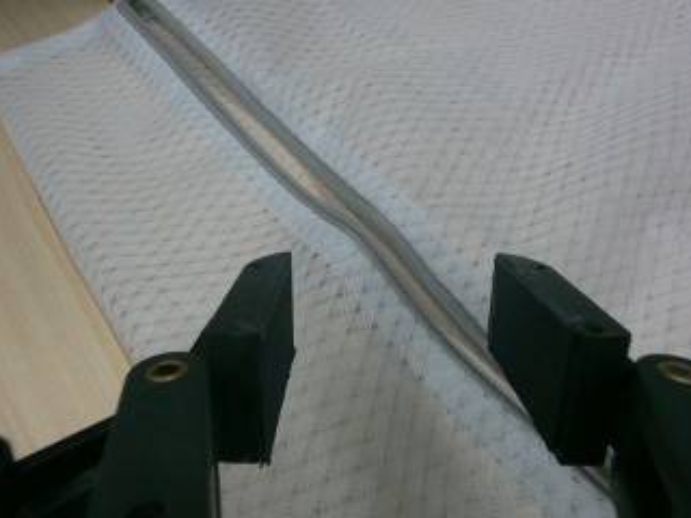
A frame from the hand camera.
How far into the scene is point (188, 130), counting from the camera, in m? 0.20
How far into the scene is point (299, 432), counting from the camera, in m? 0.13
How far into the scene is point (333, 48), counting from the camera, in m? 0.22
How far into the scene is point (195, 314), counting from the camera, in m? 0.15
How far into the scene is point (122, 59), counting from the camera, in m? 0.23
